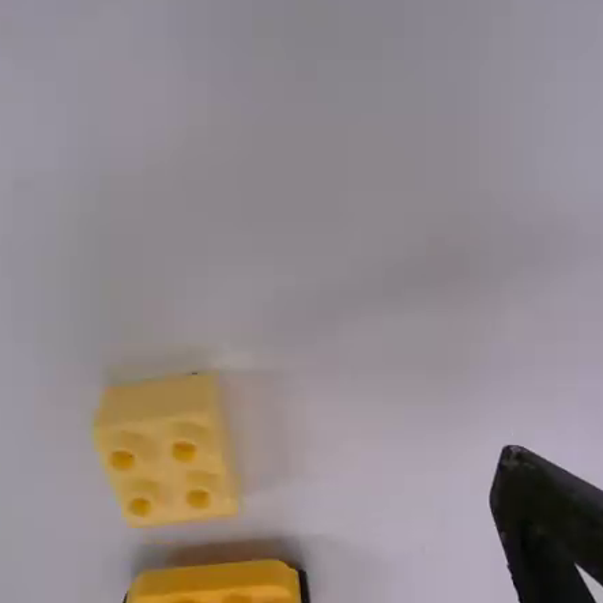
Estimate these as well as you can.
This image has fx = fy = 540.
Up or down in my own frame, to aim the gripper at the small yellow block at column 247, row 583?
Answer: Down.
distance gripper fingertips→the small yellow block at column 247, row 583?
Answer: 8.0 centimetres.
